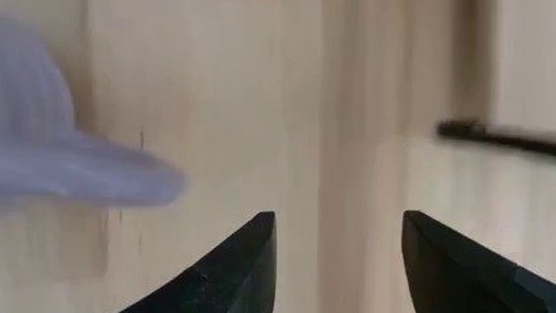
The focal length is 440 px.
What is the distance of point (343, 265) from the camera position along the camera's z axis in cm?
25.2

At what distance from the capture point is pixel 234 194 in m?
0.23

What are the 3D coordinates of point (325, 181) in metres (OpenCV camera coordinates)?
(0.027, 0.014, 0.243)

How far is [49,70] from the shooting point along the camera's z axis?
0.20 metres

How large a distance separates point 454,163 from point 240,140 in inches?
5.16

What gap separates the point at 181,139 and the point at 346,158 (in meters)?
0.09

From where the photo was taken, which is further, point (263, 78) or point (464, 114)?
point (464, 114)

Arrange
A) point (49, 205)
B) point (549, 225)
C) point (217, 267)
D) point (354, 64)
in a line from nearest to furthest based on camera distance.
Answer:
point (217, 267), point (49, 205), point (354, 64), point (549, 225)

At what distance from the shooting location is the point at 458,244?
0.271 feet

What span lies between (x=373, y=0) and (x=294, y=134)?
0.09 meters

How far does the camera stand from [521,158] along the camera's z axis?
271mm

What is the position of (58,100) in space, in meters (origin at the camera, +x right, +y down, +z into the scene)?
(-0.097, -0.025, 0.198)

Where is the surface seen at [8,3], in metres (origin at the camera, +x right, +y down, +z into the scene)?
(-0.120, -0.068, 0.199)

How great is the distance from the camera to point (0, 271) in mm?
212

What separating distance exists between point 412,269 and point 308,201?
0.15 metres

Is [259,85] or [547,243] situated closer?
[259,85]

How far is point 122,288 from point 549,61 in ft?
0.81

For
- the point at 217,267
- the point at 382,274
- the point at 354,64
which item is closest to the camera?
the point at 217,267

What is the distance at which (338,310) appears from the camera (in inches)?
10.03

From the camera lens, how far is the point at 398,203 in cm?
25.5

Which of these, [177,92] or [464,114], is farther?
[464,114]

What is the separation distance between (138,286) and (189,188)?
57 mm

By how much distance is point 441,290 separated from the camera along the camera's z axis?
82 millimetres
